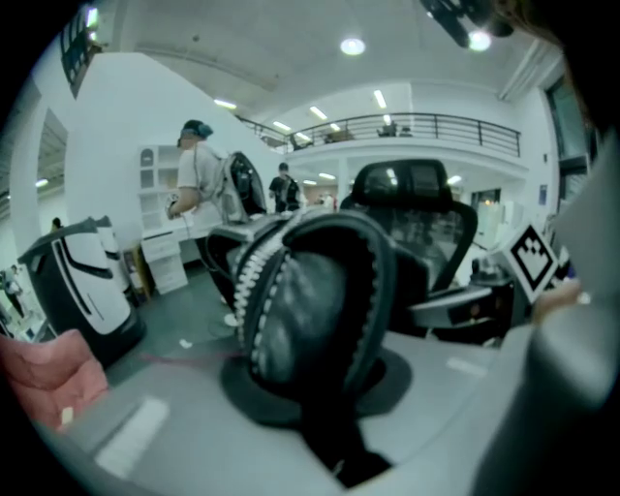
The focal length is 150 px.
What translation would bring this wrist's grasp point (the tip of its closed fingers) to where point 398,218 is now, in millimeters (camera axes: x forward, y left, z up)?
(367, -305, 162)

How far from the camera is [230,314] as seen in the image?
1242mm

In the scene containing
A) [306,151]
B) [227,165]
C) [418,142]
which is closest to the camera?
[227,165]

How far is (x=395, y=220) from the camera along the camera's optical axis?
48.4cm

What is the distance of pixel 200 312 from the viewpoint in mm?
1201

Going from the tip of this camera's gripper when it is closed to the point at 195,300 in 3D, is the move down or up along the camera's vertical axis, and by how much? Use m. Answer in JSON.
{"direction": "down", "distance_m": 0.541}

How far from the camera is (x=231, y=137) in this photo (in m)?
2.022

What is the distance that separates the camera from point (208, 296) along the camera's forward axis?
4.746 feet

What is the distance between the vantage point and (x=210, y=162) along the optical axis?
0.637 metres

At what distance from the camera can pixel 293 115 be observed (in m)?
4.745

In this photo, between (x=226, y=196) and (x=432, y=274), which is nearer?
(x=432, y=274)

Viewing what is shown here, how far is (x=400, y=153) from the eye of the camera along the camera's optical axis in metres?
3.016

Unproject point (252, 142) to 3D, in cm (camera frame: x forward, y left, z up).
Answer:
(246.1, 120.8, 214.7)

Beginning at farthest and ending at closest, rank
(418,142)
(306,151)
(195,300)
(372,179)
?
(306,151) > (418,142) > (195,300) > (372,179)

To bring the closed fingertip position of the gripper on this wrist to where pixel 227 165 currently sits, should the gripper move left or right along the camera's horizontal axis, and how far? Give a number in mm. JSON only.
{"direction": "left", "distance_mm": 452}

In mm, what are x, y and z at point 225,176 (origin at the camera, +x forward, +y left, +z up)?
(655, 455, 377)

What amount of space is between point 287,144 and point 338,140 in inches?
84.46

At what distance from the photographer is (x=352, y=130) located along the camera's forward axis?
12.505 feet

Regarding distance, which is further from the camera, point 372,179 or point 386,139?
point 386,139

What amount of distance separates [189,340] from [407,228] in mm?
1634

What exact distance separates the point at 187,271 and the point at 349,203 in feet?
8.358

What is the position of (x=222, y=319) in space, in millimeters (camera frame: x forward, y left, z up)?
(1168, 842, -667)

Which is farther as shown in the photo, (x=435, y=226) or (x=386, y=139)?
(x=386, y=139)

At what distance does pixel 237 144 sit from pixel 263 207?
7.472ft

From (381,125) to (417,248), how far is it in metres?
5.063

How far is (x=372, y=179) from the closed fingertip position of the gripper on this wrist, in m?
0.545

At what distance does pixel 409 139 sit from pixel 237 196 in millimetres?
4270
